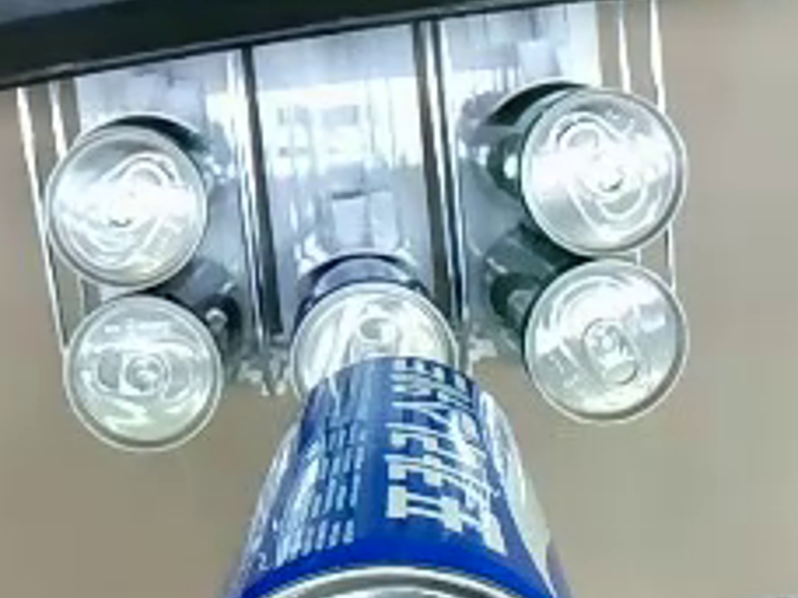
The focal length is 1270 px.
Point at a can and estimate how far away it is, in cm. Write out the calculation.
Pixel: (131, 204)
Endpoints: (127, 120), (127, 288)
Apparent size = 288 - 120 = 168 px
Physical size ≈ 5.3 cm
Depth = focal length × physical size / apparent size = 1270 × 5.3 / 168 = 40.1 cm
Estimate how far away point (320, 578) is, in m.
0.134
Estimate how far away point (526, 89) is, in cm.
44.6
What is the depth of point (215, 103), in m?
0.497
